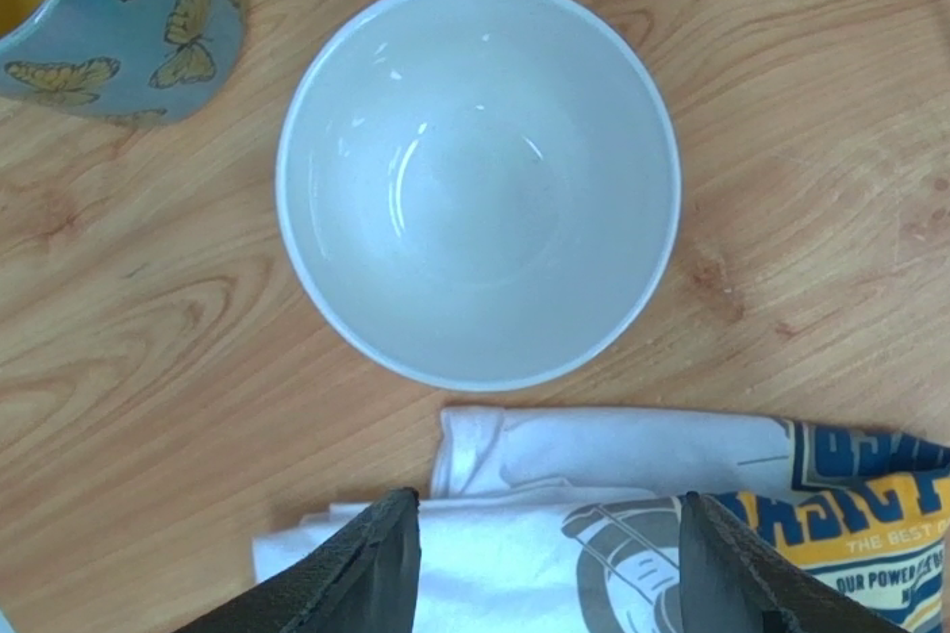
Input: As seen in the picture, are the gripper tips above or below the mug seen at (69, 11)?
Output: below
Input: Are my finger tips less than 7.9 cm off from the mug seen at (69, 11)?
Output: no
